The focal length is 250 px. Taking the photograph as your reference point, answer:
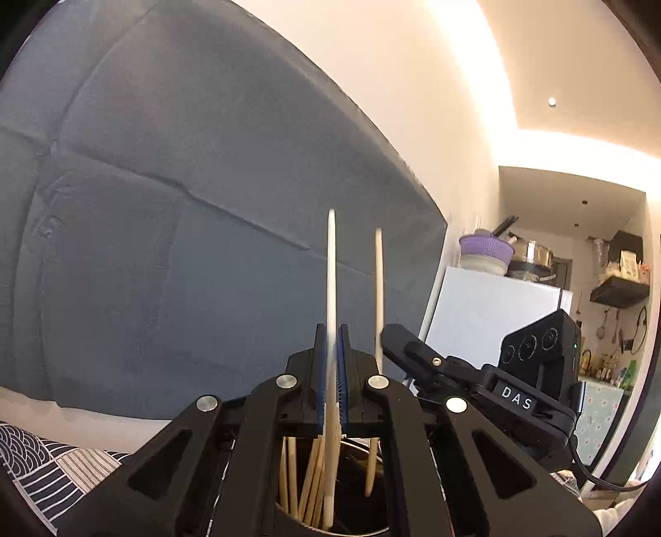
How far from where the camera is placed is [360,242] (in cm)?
48.9

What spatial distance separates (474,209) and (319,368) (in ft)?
4.38

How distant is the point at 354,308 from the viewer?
0.52 metres

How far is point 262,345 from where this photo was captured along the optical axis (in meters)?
0.37

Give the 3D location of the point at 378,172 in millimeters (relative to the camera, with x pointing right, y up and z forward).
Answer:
(101, 203, 496)

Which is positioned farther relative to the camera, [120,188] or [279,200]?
[279,200]

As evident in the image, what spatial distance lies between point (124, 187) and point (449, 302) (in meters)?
0.94

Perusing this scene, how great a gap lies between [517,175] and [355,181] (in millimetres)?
2195

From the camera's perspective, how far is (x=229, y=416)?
0.07 meters

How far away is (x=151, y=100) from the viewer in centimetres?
18.6

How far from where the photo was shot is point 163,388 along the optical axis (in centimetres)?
25.7

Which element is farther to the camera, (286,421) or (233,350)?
(233,350)

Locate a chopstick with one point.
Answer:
(331, 290)

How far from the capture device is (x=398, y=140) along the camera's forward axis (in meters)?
0.54

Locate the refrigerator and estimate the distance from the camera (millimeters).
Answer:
(490, 317), 725 millimeters

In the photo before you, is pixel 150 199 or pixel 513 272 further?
pixel 513 272

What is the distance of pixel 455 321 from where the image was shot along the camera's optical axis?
81.1 centimetres

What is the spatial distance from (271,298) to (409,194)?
0.44 meters

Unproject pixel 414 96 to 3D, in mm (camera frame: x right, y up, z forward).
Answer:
(237, 487, 563)
